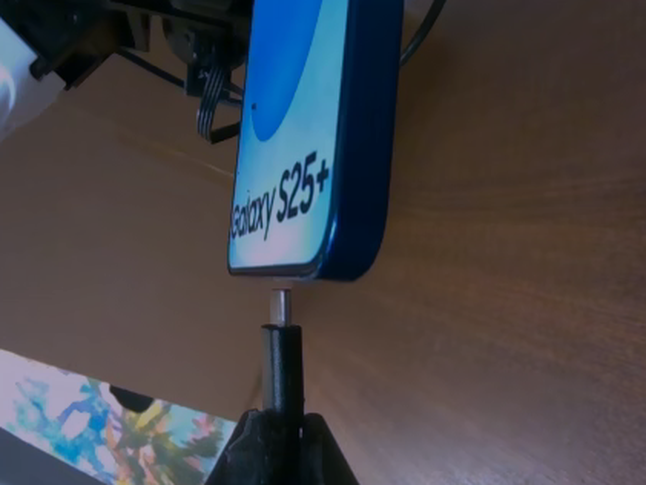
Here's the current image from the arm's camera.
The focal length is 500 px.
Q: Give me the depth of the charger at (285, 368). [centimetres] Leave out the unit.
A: 9.2
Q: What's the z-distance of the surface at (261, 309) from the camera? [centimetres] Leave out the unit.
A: 86.8
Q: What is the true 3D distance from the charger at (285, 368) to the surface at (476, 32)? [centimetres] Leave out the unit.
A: 61.9
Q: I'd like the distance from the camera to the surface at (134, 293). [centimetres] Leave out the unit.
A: 79.9
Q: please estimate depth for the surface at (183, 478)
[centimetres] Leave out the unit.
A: 209.4
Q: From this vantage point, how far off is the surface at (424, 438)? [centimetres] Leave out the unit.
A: 41.4
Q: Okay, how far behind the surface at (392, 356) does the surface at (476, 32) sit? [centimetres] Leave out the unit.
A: 10.8
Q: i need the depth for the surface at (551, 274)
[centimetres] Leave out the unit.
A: 36.1
